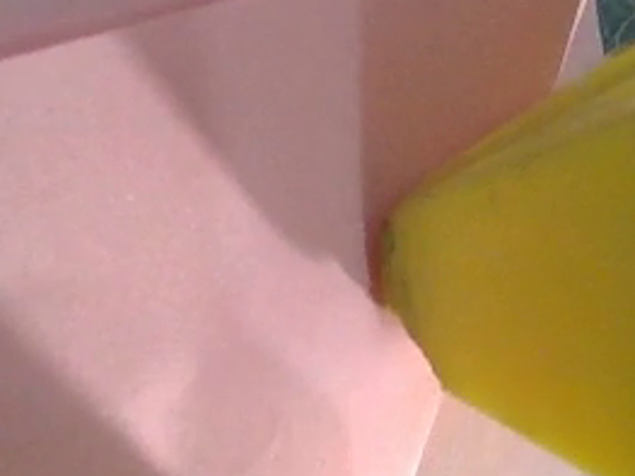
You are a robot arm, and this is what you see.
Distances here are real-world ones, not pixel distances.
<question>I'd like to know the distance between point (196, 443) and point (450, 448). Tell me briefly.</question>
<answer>approx 33mm</answer>
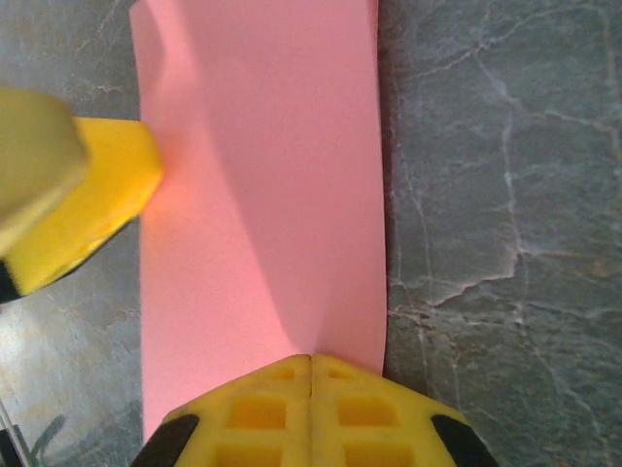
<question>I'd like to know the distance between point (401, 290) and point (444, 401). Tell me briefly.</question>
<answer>approx 23mm</answer>
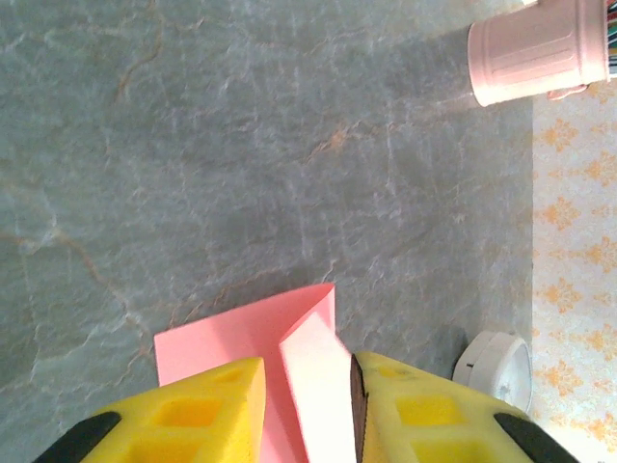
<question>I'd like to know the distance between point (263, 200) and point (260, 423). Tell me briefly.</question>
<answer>approx 109mm</answer>
